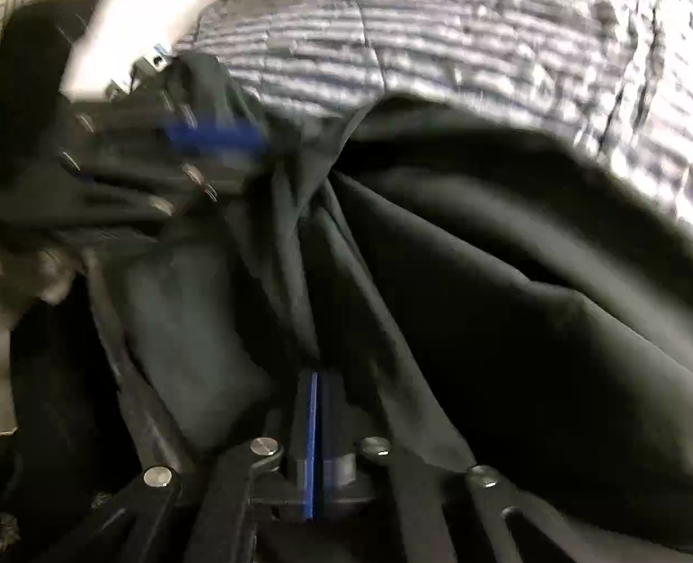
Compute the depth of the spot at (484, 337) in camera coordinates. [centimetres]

around 11.3 centimetres

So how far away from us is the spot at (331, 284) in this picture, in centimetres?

around 13.3 centimetres

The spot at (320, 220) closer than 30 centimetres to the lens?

yep

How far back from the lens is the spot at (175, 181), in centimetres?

around 12.8 centimetres

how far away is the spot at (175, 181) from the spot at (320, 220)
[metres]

around 0.065 metres

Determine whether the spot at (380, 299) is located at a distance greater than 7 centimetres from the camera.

yep

